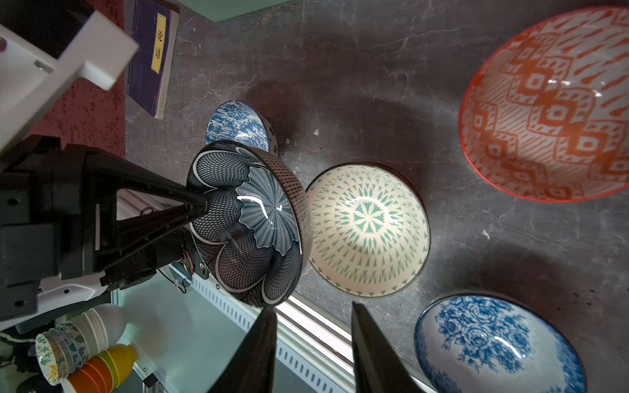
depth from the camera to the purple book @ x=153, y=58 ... 424 millimetres
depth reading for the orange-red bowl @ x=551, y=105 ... 184 millimetres
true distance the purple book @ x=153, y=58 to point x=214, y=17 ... 178 millimetres
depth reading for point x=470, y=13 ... 208 millimetres
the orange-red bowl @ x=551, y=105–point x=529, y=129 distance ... 21 millimetres
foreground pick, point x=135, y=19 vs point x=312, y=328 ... point x=312, y=328
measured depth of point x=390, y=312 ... 288 millimetres
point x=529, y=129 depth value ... 194 millimetres
